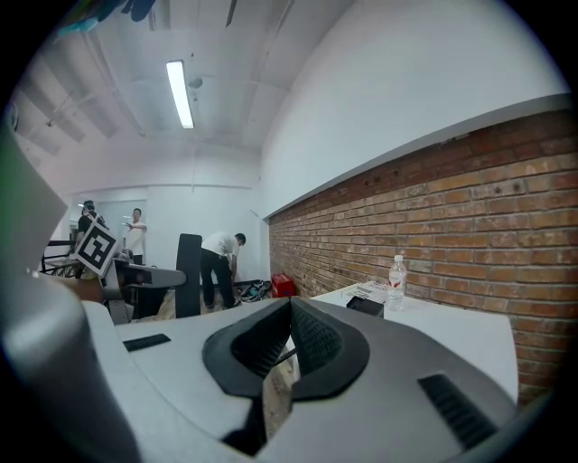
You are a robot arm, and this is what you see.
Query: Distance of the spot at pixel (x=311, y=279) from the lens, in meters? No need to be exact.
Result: 1.35 m.
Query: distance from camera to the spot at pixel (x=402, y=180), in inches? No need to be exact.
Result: 22 in.
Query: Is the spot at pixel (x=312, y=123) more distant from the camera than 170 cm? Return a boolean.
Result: False
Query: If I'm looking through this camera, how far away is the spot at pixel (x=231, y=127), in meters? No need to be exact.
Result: 2.28 m.
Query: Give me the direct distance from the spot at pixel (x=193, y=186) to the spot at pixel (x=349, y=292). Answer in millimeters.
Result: 3171 mm.
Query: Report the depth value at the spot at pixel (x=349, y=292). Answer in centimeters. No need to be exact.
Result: 61 cm.
